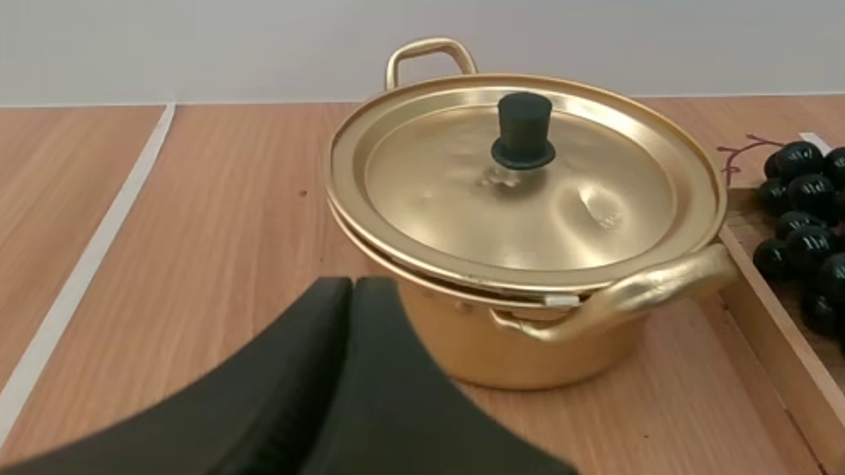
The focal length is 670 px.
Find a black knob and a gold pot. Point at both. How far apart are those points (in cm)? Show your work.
Black knob: pixel (522, 150), depth ≈ 27.7 cm
Gold pot: pixel (540, 215), depth ≈ 25.7 cm
Difference in the image plane ≈ 2.5 cm
Depth difference = 27.7 − 25.7 = 2.0 cm
Total distance = √(difference in the image plane² + depth difference²) = √(2.5² + 2.0²) = 3.2 cm
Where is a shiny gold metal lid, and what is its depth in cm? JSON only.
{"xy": [627, 198], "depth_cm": 26.9}
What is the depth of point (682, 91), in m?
0.505
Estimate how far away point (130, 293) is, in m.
0.320
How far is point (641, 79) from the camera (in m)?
0.498
